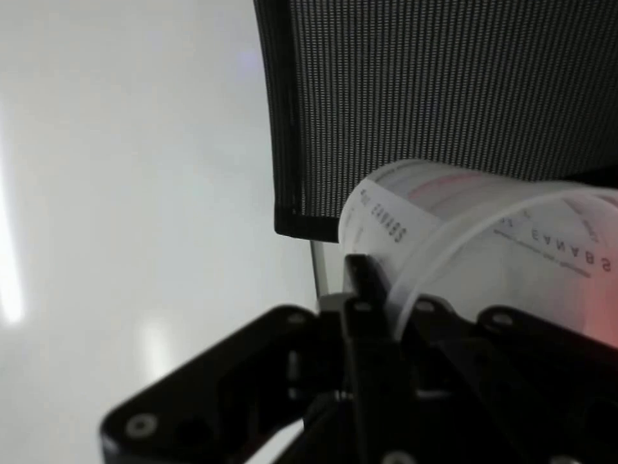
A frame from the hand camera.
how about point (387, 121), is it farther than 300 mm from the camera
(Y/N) Y
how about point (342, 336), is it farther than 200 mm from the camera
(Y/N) N
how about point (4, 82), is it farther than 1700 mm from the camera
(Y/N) N
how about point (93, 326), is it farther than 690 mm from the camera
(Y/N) Y
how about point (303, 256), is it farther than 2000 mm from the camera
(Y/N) N
